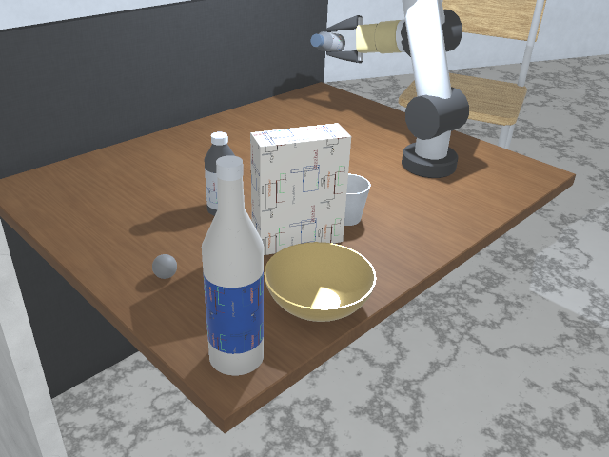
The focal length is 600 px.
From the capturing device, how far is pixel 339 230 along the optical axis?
1.070m

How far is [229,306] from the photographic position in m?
0.740

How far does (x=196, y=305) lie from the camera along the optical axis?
0.925 metres

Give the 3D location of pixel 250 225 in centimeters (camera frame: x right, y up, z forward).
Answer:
(-6.4, 0.4, 71.5)

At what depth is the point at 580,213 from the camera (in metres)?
2.493

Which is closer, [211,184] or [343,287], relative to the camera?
[343,287]

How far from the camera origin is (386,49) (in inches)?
54.28

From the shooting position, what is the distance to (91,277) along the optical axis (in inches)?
38.34

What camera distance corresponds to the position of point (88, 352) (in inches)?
63.15

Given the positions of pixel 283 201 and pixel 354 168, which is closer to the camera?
pixel 283 201

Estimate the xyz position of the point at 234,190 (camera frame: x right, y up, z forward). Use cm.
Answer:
(-8.0, 4.3, 68.0)

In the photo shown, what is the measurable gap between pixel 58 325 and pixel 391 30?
3.525 ft

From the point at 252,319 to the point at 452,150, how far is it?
30.23 inches

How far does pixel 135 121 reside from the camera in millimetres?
1414

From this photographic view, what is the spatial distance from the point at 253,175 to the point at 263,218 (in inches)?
2.89

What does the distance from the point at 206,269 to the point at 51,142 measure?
74.2 centimetres

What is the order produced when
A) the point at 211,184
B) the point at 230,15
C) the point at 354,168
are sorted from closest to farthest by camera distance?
the point at 211,184
the point at 354,168
the point at 230,15
